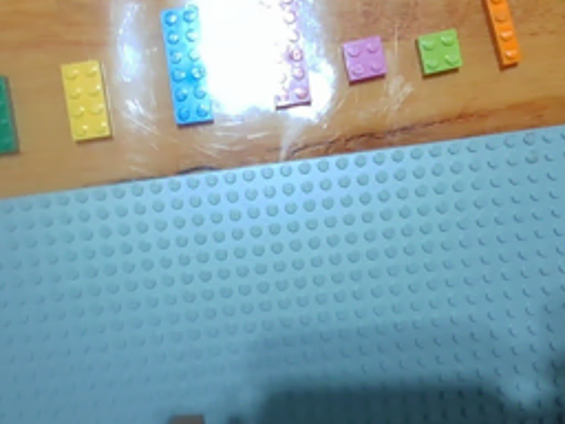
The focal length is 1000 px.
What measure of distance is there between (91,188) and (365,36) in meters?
0.134

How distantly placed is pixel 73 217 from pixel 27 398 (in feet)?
0.260

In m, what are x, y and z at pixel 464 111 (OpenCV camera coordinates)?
(0.078, -0.043, 0.429)

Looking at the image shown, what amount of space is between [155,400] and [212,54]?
0.491 ft

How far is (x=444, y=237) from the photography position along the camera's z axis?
1.400 feet

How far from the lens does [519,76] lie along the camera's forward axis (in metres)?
0.429

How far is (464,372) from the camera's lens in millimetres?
425

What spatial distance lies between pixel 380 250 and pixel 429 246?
0.021 m

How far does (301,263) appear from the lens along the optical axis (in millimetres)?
424

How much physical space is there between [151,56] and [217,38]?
0.096 ft

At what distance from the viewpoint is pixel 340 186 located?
1.396ft

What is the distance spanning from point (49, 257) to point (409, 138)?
16.2 cm

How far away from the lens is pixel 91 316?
0.422 m

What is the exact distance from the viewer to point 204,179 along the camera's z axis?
42.4 cm

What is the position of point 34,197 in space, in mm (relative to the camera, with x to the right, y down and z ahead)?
(-106, -6, 423)

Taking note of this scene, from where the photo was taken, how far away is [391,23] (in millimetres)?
427

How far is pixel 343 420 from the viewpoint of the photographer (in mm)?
424

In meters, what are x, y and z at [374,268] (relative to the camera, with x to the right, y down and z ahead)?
(0.039, 0.024, 0.426)
